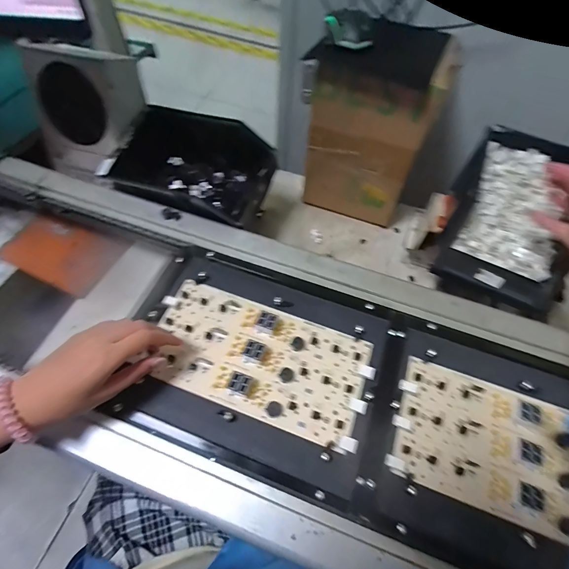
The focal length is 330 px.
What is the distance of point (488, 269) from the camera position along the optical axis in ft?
1.468

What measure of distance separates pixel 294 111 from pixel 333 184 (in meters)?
0.256

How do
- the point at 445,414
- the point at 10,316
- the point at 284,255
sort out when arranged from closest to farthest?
the point at 445,414, the point at 284,255, the point at 10,316

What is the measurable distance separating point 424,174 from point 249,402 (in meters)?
0.615

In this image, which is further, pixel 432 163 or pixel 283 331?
pixel 432 163

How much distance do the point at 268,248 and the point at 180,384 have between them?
0.678 ft

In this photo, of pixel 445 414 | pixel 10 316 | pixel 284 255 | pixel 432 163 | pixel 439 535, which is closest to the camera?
pixel 439 535

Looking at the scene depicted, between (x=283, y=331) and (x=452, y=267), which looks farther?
(x=452, y=267)

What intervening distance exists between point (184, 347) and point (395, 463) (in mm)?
267

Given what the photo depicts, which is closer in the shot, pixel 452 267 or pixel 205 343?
pixel 205 343

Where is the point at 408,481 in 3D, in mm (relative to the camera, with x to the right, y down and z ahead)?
(125, 199, 329)

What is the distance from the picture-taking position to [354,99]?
0.467 meters

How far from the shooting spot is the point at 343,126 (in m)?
0.499

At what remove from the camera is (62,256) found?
61.1 cm

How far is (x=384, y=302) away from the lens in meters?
0.429

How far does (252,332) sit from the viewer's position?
1.351ft

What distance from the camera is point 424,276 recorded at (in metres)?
0.578

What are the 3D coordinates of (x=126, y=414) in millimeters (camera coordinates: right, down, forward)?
(-170, 140, 352)

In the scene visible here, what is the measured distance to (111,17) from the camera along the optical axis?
607mm

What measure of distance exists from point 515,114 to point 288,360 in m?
0.625

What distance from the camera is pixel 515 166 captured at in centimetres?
50.9

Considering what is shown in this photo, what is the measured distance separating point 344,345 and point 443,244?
222 millimetres

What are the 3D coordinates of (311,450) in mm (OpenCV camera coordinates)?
(29, 177, 346)
